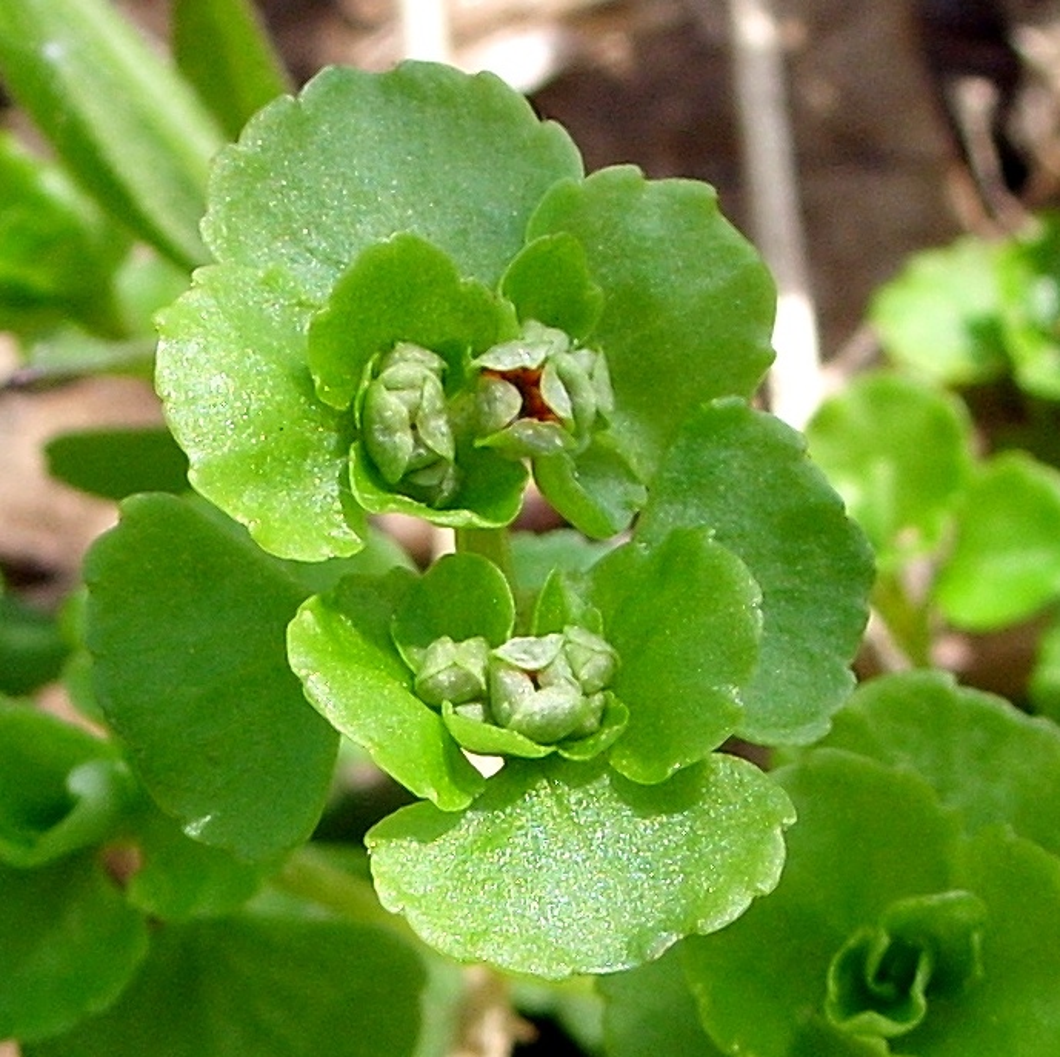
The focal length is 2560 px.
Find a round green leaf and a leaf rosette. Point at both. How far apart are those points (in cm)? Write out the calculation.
Round green leaf: at (600, 857), depth ≈ 6.1 cm
Leaf rosette: at (443, 317), depth ≈ 6.4 cm
Offset across the image ≈ 1.4 cm
Depth offset = 6.4 - 6.1 = 0.3 cm
Total distance = sqrt(offset across the image^2 + depth offset^2) = sqrt(1.4^2 + 0.3^2) = 1.4 cm
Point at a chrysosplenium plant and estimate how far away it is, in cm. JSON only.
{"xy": [506, 642], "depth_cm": 6.4}
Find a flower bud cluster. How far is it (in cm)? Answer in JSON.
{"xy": [523, 682], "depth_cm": 6.2}
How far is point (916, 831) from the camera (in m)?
0.069
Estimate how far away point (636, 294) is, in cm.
6.6
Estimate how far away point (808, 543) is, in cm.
6.6
